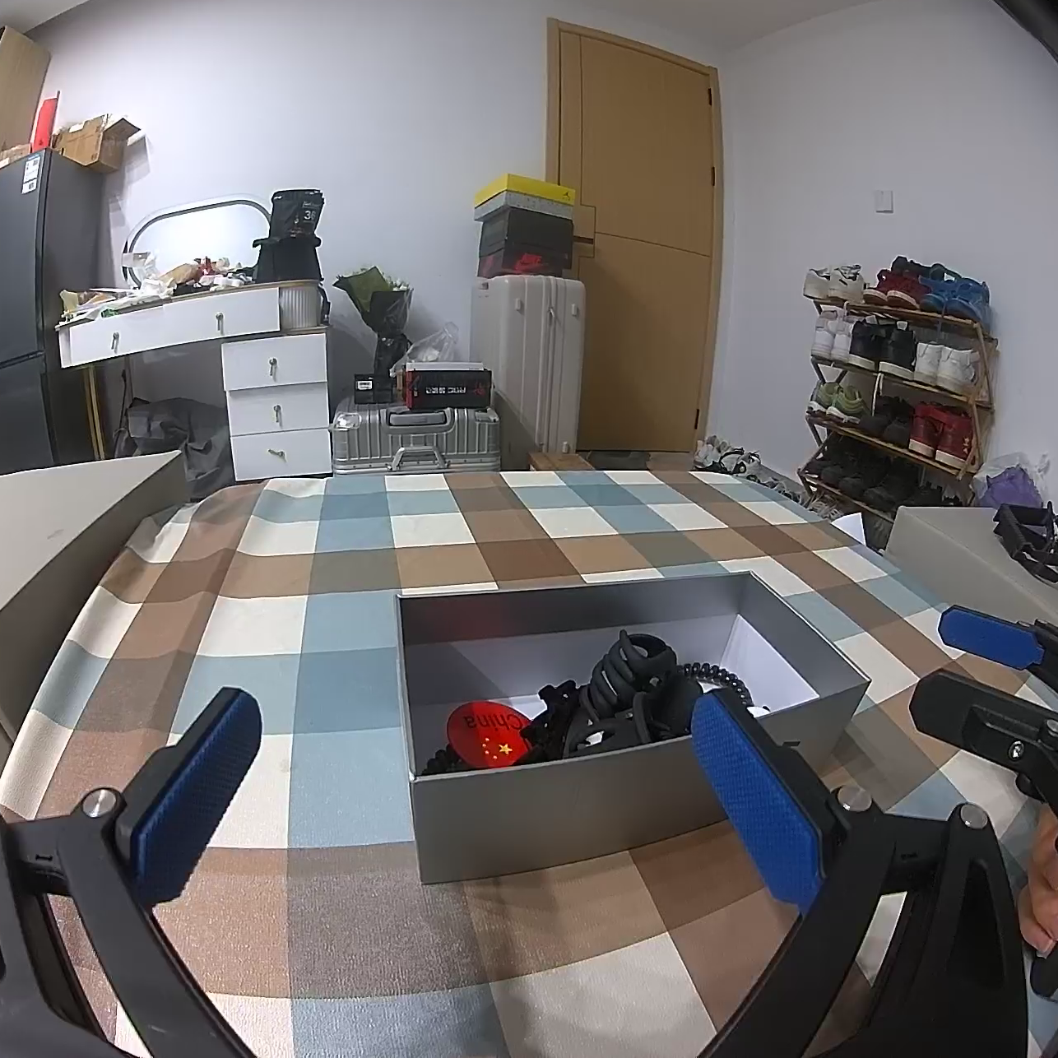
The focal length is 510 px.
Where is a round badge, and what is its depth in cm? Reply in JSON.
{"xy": [481, 733], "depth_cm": 19.5}
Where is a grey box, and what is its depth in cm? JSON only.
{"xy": [495, 643], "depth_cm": 22.5}
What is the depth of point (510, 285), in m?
1.405
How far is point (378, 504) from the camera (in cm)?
47.1
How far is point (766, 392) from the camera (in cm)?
186.4
